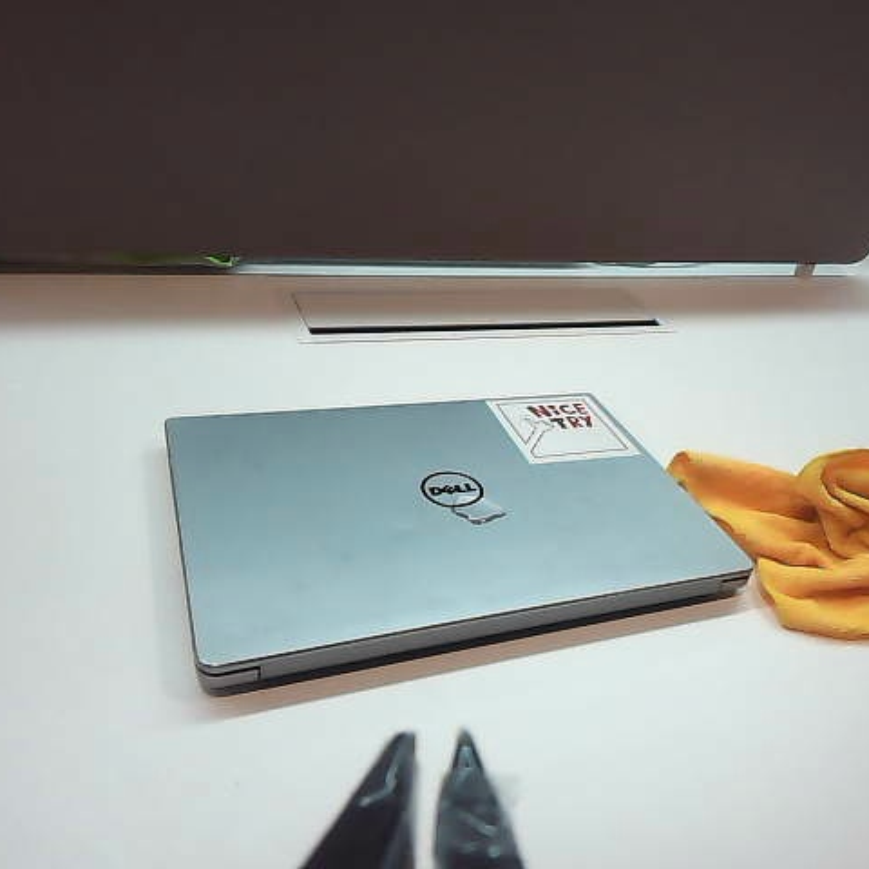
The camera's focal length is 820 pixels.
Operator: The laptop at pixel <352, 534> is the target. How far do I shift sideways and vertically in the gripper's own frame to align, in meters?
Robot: Left: 0.087 m and down: 0.198 m.
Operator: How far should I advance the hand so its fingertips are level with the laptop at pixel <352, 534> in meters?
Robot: 0.319 m.
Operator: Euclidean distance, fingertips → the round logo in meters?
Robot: 0.432 m.
